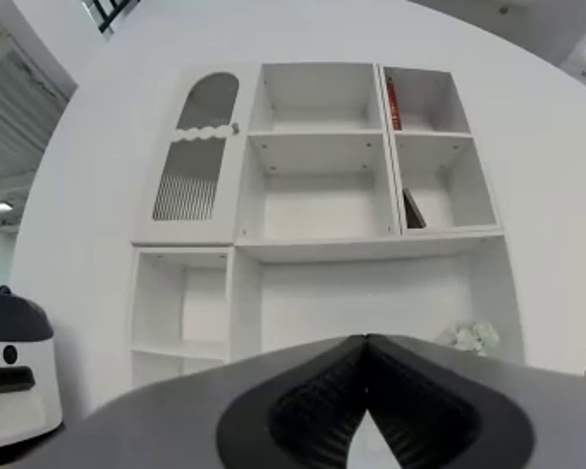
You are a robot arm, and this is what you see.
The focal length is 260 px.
Q: Which object lies further away from the lens, point 346,109 or point 396,351?
A: Looks like point 346,109.
Q: Which is closer: point 476,375, point 399,220?
A: Point 476,375 is nearer.
Q: Looking at this photo, what's the depth of point 155,318?
A: Close to 28.3 inches.
Q: Could you figure out which of point 549,150 and point 234,14 is farther away?
A: I think point 234,14.
Q: Between point 549,150 and point 399,220, how far is it?
A: My estimate is 40.6 inches.
